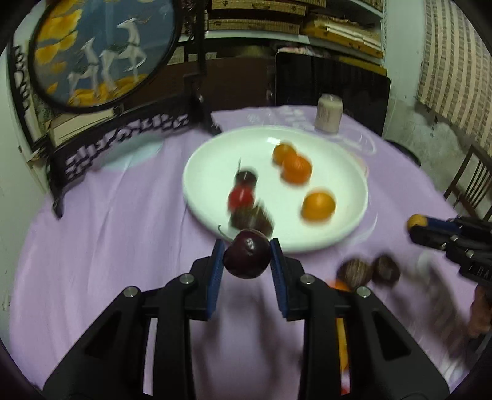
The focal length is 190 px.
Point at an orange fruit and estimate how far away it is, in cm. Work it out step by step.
Location: (318, 204)
Endpoints: (318, 191), (318, 221)
Span in pixels = 221 - 191 = 30 px
True span ~ 3.3 cm
Depth = focal length * true span / span in pixels = 190 * 3.3 / 30 = 20.9 cm
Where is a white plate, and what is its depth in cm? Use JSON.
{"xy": [211, 170], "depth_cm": 27.8}
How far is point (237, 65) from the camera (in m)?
0.86
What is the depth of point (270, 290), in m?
0.16
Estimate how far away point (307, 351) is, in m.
0.04
